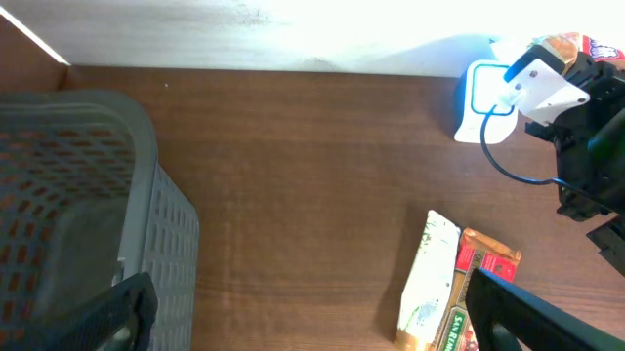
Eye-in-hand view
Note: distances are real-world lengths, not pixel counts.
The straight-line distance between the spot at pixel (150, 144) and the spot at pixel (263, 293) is 12.6 in.
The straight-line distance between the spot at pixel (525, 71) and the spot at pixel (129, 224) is 16.0 in.
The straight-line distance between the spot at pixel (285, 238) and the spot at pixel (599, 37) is 24.3 in.
